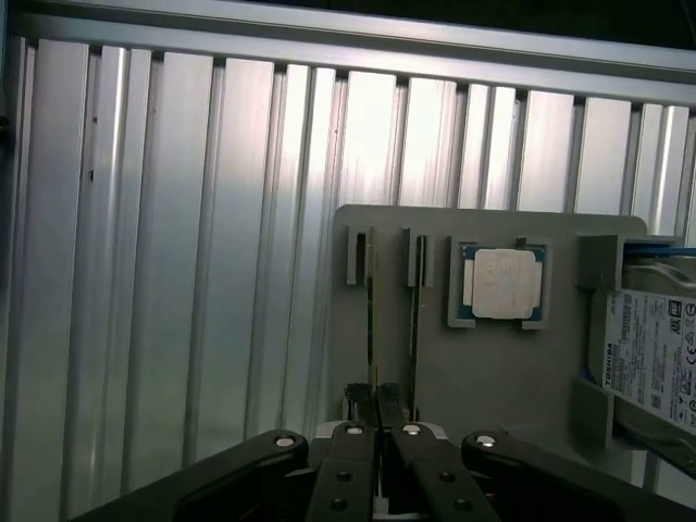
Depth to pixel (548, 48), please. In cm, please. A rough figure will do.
28 cm
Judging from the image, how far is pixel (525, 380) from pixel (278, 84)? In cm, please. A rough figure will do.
25 cm
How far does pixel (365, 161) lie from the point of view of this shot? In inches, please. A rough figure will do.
11 in
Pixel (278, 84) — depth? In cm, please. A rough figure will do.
28 cm
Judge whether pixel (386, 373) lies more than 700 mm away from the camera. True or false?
False
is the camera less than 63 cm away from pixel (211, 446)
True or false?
True
